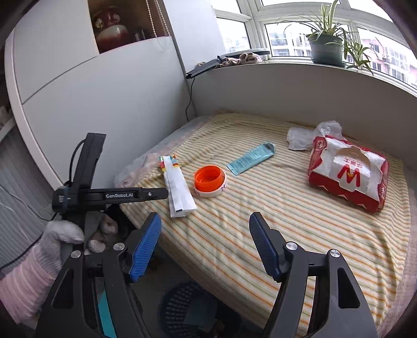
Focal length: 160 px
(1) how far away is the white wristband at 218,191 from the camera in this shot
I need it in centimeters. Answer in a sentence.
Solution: The white wristband at 218,191 appears at a camera distance of 24.8cm.
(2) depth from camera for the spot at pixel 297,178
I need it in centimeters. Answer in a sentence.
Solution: From the viewpoint of this photo, the spot at pixel 297,178 is 23.5cm away.
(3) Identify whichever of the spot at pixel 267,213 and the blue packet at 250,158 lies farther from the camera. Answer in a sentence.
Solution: Between the blue packet at 250,158 and the spot at pixel 267,213, the one that lies farther from the camera is the blue packet at 250,158.
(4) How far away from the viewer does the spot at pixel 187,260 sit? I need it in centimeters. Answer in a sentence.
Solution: The spot at pixel 187,260 sits 18.7cm from the camera.
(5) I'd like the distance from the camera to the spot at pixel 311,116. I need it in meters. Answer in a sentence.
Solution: The spot at pixel 311,116 lies at roughly 0.336m from the camera.
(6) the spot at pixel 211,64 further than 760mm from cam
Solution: nope
